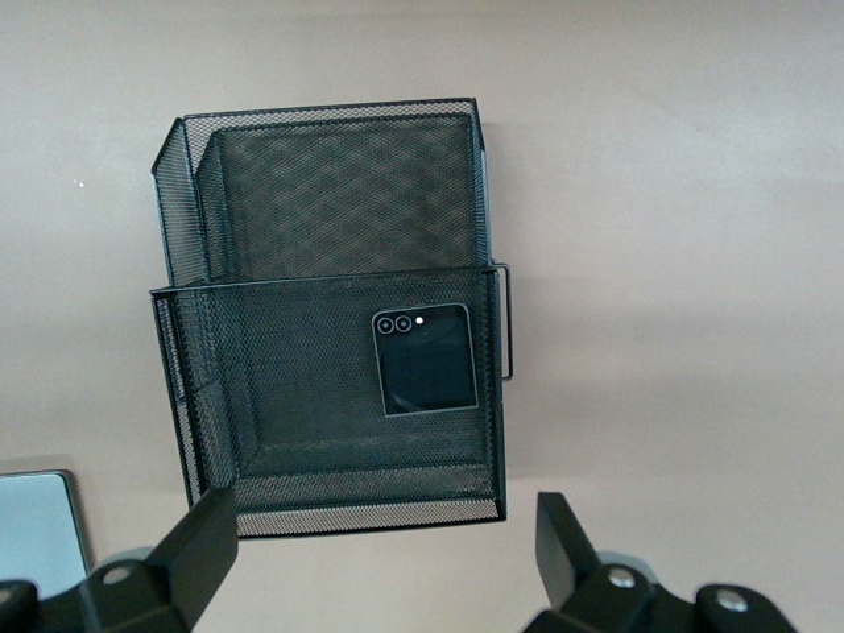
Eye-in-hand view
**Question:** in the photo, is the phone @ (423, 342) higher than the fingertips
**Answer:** yes

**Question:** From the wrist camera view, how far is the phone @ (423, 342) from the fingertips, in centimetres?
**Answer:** 21.9

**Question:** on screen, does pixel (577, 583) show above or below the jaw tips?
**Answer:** below

